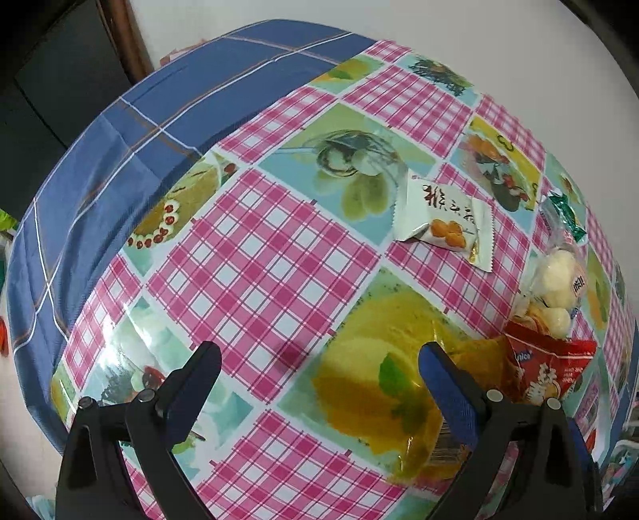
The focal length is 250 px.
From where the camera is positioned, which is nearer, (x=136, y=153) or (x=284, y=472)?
(x=284, y=472)

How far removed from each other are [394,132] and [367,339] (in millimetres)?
188

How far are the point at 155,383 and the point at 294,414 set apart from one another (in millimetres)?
99

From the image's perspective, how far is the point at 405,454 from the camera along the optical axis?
5.14 inches

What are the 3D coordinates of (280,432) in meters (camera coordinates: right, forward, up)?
(-0.024, 0.132, -0.100)

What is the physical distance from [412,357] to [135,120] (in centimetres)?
38.8

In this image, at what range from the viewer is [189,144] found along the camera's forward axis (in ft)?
0.611

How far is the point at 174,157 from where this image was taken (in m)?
0.181

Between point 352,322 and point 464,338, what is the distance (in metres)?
0.088

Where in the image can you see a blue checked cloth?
[120, 132]

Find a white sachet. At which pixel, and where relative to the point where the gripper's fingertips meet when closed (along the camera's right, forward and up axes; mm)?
[443,220], offset (90, 25, 73)

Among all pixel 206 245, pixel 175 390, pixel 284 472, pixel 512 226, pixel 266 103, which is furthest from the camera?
pixel 266 103

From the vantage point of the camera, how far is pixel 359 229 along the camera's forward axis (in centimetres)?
17.1

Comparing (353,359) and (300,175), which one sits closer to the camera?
(353,359)

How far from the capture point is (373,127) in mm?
199

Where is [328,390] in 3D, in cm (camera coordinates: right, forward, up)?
(0.6, 14.2, -7.2)

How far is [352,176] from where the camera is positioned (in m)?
0.183

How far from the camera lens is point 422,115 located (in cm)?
20.6

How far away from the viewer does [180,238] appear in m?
0.162
